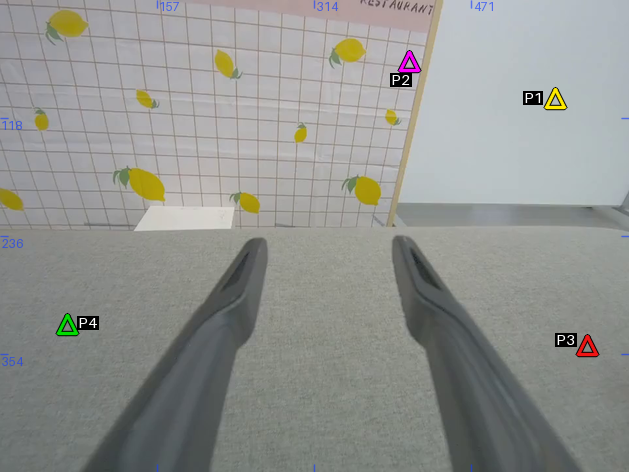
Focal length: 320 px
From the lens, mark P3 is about 257 mm away.
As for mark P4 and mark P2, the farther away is mark P2.
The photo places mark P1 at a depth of 1042 mm.
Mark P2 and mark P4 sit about 814 mm from each other.
